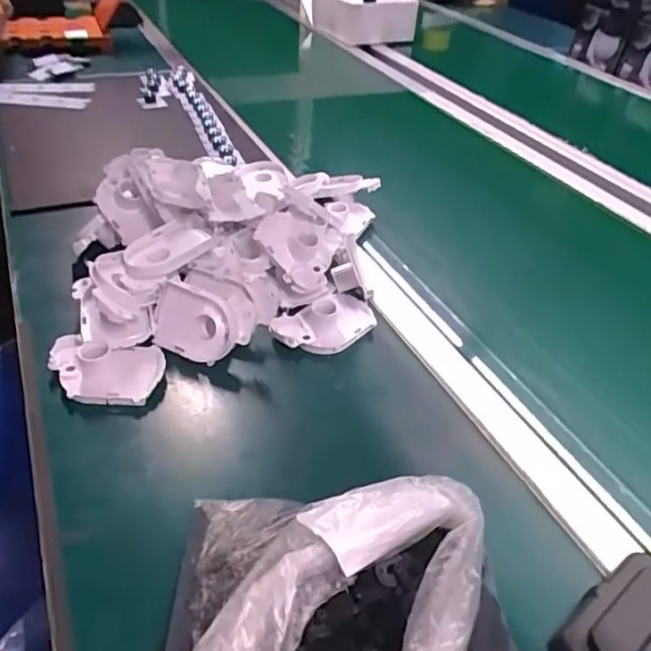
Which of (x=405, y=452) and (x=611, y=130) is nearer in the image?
(x=405, y=452)

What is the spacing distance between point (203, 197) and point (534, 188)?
2.799 feet

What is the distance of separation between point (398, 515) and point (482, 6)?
171.5 cm

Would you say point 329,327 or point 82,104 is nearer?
point 329,327

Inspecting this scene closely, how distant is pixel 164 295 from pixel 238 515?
0.761 feet

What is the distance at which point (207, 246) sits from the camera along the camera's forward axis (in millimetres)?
565

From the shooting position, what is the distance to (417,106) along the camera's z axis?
3.687ft

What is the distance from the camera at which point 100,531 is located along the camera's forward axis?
40.6cm

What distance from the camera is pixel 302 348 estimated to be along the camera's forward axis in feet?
1.83

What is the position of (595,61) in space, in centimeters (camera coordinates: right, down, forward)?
(60.6, -59.4, 129.7)

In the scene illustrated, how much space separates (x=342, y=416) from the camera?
497 mm

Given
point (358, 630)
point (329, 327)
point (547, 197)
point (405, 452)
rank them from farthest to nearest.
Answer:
1. point (547, 197)
2. point (329, 327)
3. point (405, 452)
4. point (358, 630)

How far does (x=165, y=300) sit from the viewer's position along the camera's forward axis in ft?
1.77

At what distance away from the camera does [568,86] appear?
1.39 m

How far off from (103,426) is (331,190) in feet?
1.37

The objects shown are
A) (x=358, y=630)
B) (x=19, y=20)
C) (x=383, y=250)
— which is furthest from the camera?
(x=19, y=20)

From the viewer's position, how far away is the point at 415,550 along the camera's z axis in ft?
1.18

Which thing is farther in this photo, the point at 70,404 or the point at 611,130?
the point at 611,130

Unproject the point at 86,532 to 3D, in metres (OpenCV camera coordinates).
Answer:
(-0.168, 0.145, 0.404)

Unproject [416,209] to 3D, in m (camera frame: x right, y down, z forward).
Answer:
(0.204, -0.262, 1.298)

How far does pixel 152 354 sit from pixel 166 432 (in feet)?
0.28

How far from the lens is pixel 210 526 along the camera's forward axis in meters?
0.39

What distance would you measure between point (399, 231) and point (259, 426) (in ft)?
2.96
